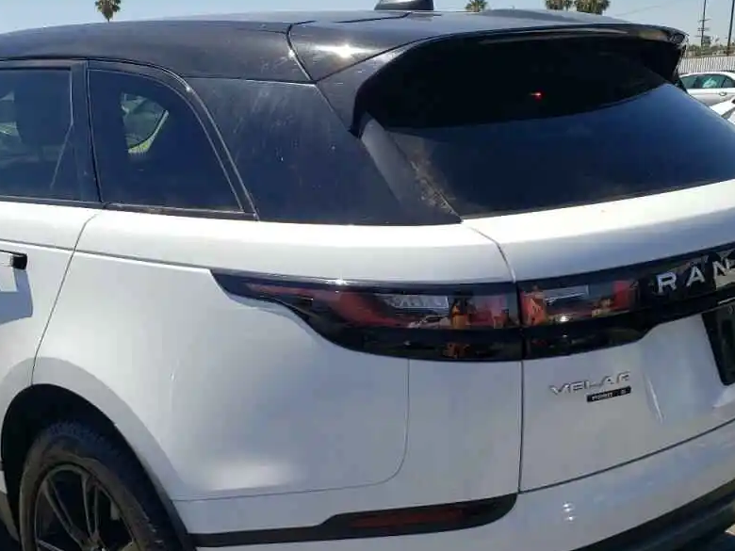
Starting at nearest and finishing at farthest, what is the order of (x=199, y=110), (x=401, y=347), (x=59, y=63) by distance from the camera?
(x=401, y=347)
(x=199, y=110)
(x=59, y=63)

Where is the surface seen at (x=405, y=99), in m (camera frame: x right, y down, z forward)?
(0.08, -0.38, 2.09)

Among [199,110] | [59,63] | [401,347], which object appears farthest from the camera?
[59,63]

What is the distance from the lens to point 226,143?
7.11 feet

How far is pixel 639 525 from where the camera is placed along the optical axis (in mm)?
1987

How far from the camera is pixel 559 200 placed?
2.05 meters

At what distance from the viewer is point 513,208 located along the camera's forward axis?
6.48 ft

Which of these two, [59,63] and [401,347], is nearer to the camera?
[401,347]

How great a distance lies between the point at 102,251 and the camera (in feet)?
7.34

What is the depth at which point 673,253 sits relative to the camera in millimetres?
1972

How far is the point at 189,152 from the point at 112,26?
73cm

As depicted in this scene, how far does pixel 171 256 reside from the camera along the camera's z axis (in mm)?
2061

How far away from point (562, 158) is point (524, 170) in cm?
13

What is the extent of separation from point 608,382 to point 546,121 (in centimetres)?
67

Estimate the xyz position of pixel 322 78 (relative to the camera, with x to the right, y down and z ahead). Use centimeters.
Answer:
(-10, -43, 209)

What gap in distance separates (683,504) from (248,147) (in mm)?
1219

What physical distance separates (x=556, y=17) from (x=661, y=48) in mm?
370

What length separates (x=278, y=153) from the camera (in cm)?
207

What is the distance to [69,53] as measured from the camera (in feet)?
8.99

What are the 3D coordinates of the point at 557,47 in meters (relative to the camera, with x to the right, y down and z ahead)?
(0.45, -0.54, 2.37)

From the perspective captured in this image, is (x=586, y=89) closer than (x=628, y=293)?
No

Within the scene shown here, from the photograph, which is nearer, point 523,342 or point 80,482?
point 523,342

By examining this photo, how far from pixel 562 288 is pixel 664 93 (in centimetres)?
106
